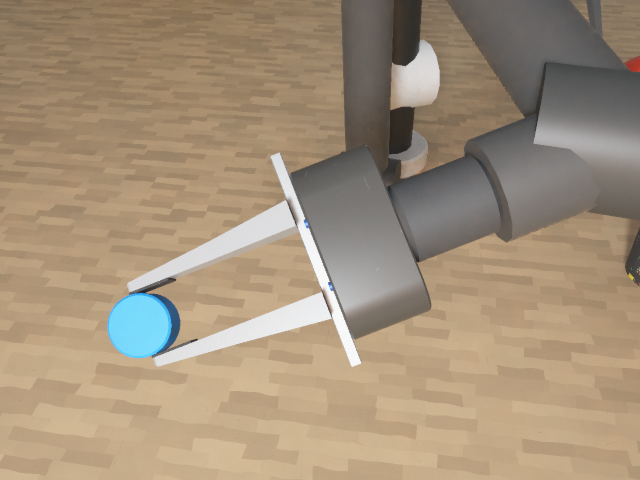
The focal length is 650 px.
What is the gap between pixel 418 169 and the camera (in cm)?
109.5

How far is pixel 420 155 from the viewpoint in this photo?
108.5 cm

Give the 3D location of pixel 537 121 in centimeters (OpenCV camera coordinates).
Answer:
(10.6, -5.8, 31.8)

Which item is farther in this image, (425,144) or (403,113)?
(425,144)

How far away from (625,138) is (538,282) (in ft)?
2.008

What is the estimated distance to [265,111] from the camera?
128.0cm

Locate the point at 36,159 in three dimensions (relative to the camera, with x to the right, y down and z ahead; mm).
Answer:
(-498, -142, 1144)

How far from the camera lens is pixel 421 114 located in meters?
1.268

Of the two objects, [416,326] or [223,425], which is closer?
[223,425]

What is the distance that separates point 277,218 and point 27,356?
0.588 meters

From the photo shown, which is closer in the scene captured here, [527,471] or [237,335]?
[237,335]

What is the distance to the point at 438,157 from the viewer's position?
1.144 m

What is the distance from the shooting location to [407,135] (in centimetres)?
107.6

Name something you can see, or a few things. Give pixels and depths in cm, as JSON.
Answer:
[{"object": "cylinder", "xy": [143, 324], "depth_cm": 33.3}]

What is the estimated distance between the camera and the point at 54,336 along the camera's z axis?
816 mm

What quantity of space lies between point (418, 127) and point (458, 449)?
0.694 m

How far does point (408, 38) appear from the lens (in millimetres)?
972

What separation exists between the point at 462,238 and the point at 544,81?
0.087 metres
